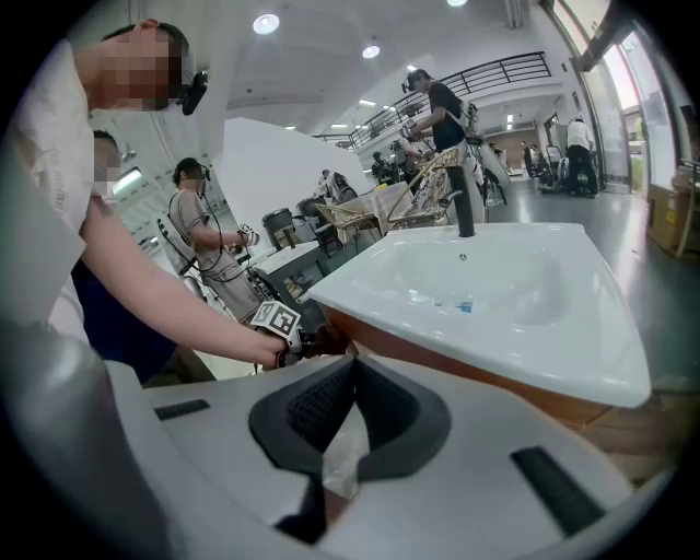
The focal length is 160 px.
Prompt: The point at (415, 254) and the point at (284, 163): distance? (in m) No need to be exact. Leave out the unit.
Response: 3.88

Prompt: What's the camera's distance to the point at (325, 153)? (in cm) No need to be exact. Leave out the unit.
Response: 372

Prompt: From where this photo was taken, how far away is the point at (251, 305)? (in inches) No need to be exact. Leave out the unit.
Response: 41

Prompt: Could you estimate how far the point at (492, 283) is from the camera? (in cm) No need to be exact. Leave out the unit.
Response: 30

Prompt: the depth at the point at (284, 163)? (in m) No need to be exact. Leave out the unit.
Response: 3.01

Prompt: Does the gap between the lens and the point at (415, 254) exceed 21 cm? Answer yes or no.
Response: yes

